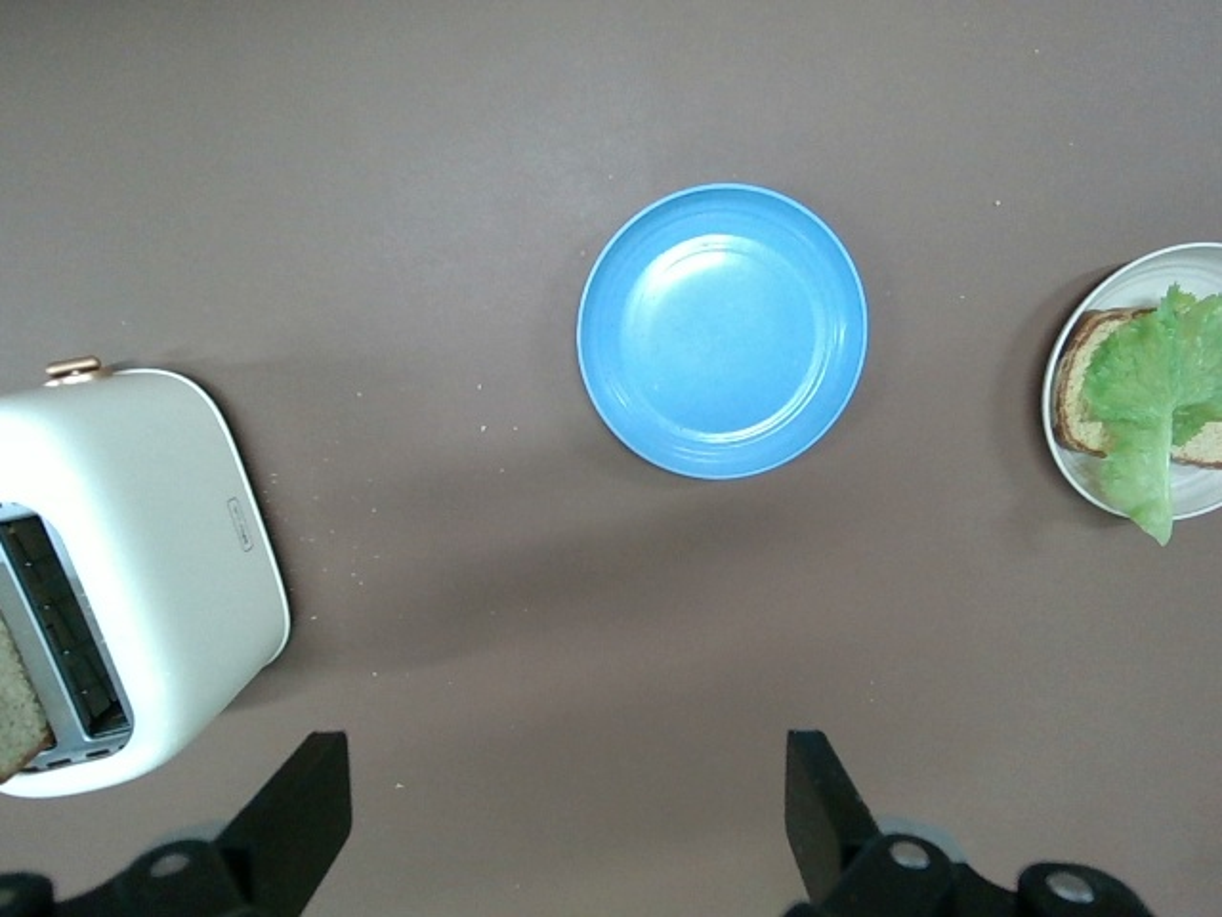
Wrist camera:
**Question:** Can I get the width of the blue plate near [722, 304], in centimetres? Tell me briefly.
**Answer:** The blue plate near [722, 304] is roughly 19.7cm across.

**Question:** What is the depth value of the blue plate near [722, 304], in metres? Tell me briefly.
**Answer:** From where the picture was taken, the blue plate near [722, 304] is about 0.512m away.

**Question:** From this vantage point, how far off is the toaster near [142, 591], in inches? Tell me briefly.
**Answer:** Along the camera's viewing axis, the toaster near [142, 591] is 15.6in out.

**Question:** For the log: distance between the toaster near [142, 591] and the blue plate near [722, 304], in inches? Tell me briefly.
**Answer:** The straight-line distance between the toaster near [142, 591] and the blue plate near [722, 304] is 15.5in.

